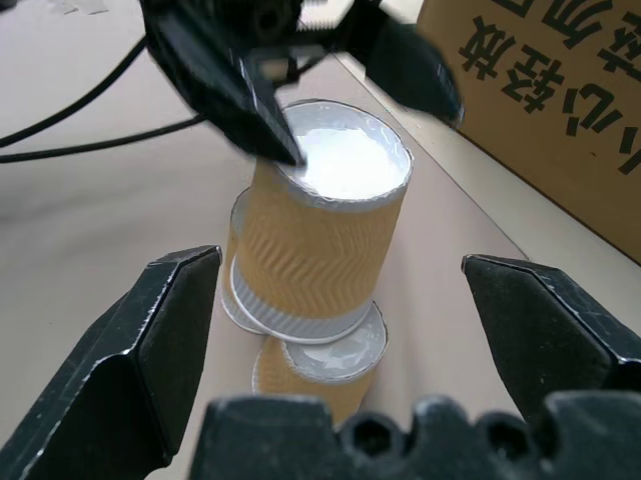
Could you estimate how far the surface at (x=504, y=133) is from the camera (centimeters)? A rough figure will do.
41 centimeters.
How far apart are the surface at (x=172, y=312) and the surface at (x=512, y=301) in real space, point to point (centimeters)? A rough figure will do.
7 centimeters.
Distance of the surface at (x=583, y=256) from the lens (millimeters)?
368 millimeters.
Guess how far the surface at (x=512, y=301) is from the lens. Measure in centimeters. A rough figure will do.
8 centimeters.
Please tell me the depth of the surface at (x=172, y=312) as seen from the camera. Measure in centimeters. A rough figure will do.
7 centimeters.
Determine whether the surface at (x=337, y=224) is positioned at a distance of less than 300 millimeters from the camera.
Yes.
